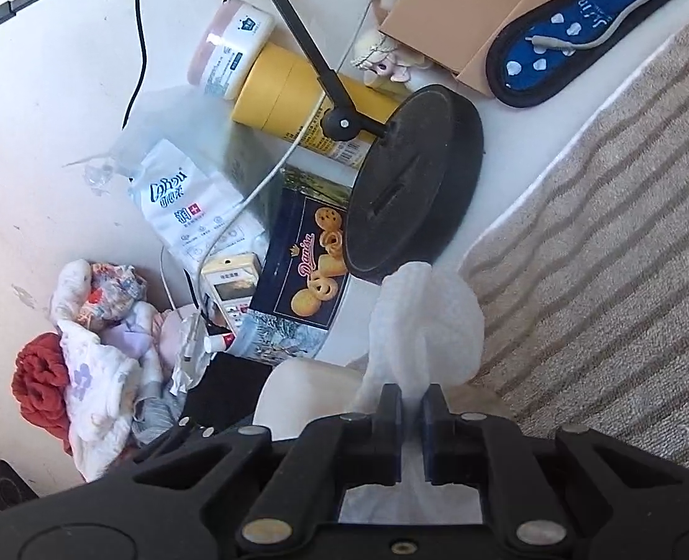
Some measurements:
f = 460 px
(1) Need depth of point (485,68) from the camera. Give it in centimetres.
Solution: 27.4 centimetres.
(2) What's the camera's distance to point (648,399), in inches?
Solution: 5.3 inches.
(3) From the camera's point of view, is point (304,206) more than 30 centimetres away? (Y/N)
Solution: Y.
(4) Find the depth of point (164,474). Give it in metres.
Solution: 0.070 metres.
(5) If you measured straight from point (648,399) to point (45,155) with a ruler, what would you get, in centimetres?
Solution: 69.7 centimetres.
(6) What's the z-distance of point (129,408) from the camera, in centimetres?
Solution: 54.4 centimetres.
